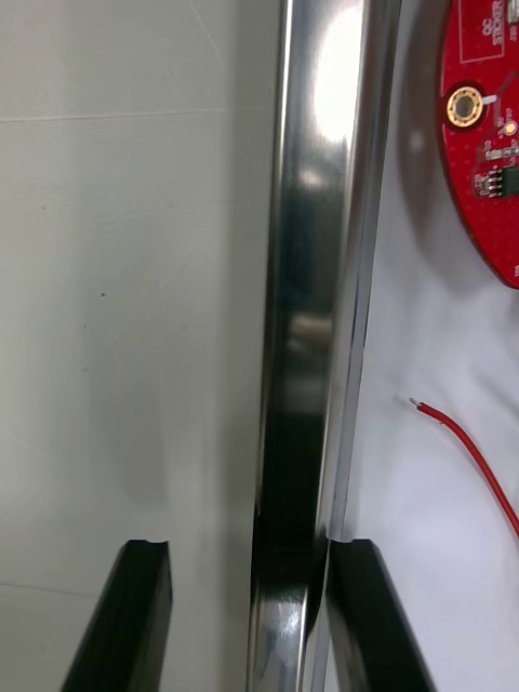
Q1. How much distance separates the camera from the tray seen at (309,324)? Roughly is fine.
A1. Approx. 7 cm

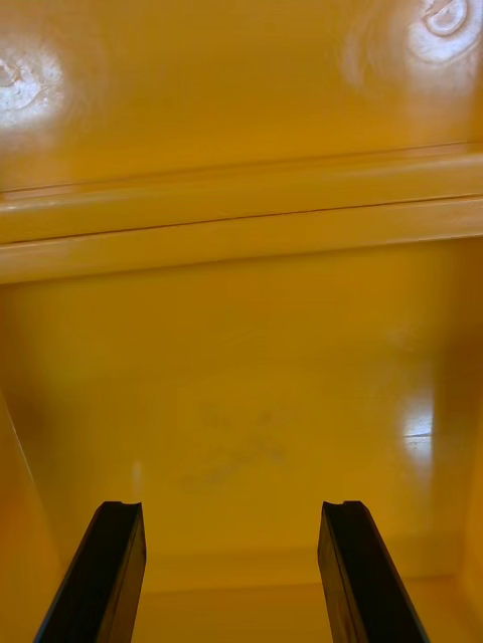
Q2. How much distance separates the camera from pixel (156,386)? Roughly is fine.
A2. Approx. 25 cm

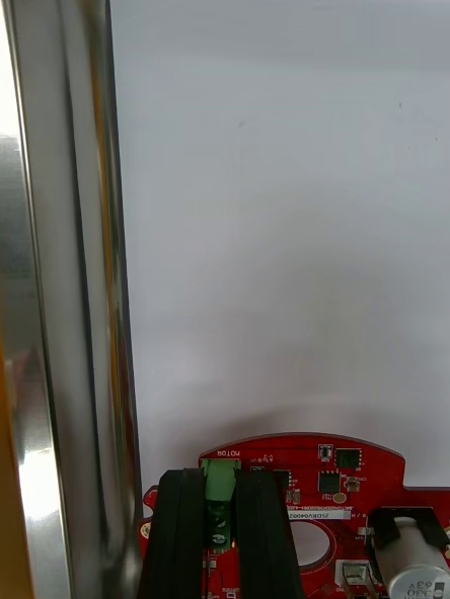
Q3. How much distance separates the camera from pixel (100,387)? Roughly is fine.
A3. Approx. 12 cm

